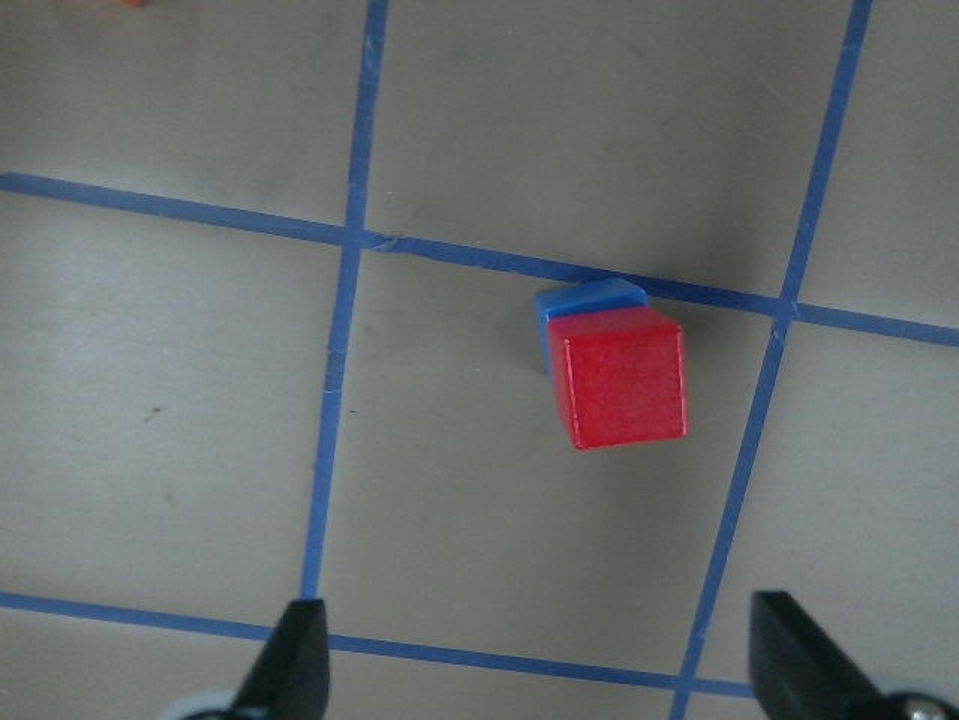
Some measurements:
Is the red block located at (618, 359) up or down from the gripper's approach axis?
up

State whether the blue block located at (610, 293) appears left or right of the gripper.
right

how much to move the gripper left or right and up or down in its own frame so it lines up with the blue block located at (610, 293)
right: 4.9 centimetres, up: 7.4 centimetres

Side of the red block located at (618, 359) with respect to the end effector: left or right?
right

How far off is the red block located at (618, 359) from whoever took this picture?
28.6 centimetres

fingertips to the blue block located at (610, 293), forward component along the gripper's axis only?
18.3 centimetres

